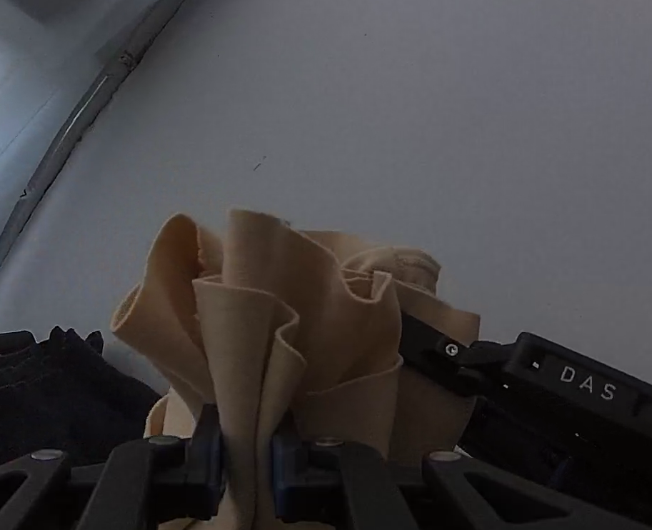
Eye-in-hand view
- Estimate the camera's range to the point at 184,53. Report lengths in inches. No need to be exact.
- I'd estimate 23 inches.
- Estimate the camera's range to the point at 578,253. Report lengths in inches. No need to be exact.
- I'd estimate 15 inches.
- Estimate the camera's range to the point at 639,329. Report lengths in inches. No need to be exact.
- I'd estimate 13 inches.
